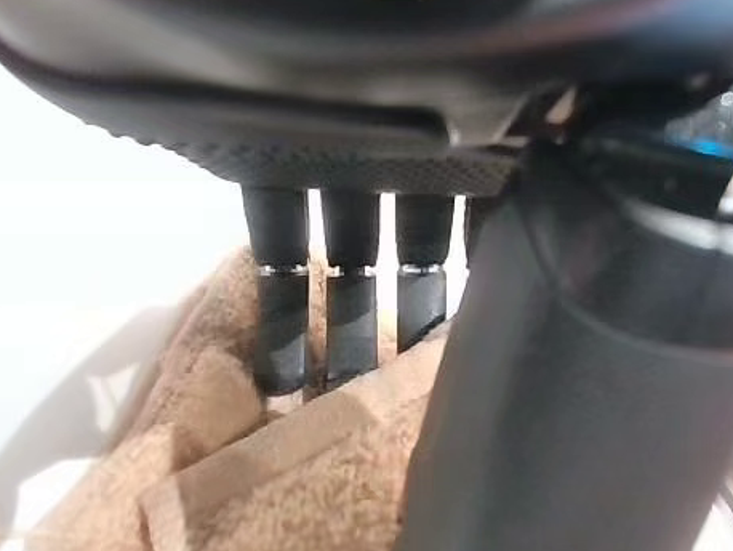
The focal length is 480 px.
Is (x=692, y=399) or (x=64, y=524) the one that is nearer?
(x=692, y=399)

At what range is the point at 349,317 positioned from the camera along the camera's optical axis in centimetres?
13.5

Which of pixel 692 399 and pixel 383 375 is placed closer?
pixel 692 399

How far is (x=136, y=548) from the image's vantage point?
0.283 feet

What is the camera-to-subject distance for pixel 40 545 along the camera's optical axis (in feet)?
0.286

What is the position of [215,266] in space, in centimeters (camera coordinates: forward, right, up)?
(17.0, -5.2, 0.3)

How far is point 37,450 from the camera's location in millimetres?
103

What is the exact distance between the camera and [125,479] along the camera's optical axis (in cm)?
9.0

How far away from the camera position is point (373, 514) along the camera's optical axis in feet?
0.269

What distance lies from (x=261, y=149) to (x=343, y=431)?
0.052 m

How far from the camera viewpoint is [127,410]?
0.393ft

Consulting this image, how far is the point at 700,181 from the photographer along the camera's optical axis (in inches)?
1.87

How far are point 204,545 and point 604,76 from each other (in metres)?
0.092

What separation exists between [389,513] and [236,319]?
0.064m

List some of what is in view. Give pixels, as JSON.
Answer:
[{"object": "cloth", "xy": [245, 521]}]

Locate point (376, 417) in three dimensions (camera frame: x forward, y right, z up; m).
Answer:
(0.091, 0.002, -0.028)

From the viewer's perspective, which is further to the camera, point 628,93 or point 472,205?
point 472,205

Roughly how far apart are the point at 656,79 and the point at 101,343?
0.426 ft
